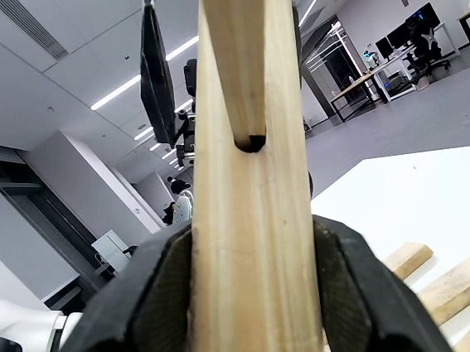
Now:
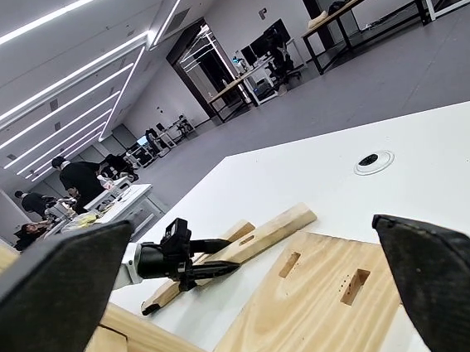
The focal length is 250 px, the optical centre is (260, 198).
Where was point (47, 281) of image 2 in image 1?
on the gripper
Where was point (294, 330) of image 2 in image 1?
out of view
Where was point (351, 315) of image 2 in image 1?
out of view
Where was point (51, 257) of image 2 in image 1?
on the gripper
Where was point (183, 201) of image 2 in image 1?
[313, 204]
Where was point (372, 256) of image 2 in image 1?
out of view
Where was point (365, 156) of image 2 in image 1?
out of view
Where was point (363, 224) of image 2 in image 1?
out of view
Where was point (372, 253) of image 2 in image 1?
out of view
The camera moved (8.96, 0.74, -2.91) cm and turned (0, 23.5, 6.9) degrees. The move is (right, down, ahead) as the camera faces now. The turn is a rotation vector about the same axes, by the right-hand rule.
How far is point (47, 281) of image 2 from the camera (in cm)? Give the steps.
Match in image 1: it moves with the camera, so can't triangulate
Depth by eye ≈ 5.6 cm
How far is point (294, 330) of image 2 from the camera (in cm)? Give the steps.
Match in image 1: out of view, so can't triangulate
Depth by eye ≈ 22.6 cm
